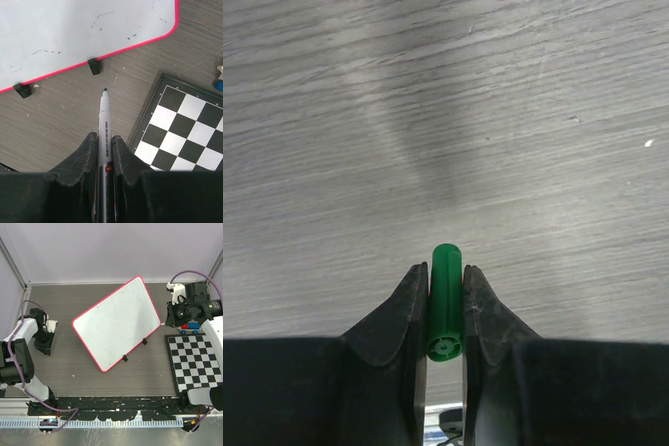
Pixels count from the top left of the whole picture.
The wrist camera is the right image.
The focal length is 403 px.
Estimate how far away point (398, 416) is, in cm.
6.1
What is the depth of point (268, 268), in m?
0.19
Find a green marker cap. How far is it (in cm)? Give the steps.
Pixel: (446, 294)
Endpoints: (445, 243), (445, 361)
Span in pixels = 361 - 243 = 118 px
Actual span ≈ 4.1 cm
Depth = focal length · actual span / span in pixels = 403 · 4.1 / 118 = 14.0 cm
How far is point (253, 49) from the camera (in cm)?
11.7
